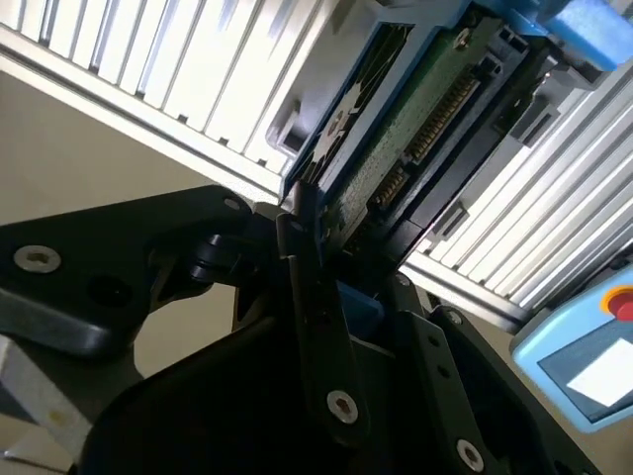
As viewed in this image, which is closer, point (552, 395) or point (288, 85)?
point (288, 85)

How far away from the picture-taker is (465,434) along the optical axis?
0.235 feet

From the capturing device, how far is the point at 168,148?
366mm

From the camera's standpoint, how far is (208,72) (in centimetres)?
33.3

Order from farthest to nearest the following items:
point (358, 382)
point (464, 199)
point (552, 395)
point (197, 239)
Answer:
point (552, 395) > point (464, 199) > point (197, 239) > point (358, 382)

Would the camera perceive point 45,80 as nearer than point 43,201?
Yes

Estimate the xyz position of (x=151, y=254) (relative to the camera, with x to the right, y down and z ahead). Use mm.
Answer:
(-35, 4, 85)

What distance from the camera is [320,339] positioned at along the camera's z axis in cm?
7.8

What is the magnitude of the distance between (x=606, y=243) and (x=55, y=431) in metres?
0.490

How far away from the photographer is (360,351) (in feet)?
0.302

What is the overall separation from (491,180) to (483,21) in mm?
290

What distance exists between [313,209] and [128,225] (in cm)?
6.7

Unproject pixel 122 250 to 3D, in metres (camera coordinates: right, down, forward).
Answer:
(-0.038, 0.003, 0.078)

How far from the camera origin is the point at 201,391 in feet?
0.216

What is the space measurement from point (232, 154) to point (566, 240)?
351 mm

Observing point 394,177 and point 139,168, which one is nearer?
point 394,177

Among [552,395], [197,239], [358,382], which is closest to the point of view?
[358,382]

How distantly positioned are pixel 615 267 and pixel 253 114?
396 mm

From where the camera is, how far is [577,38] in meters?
0.089

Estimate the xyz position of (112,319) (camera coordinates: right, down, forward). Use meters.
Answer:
(-0.034, 0.014, 0.065)

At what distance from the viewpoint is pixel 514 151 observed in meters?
0.356

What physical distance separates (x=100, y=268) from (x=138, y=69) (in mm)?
320

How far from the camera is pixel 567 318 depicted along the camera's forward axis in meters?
0.409
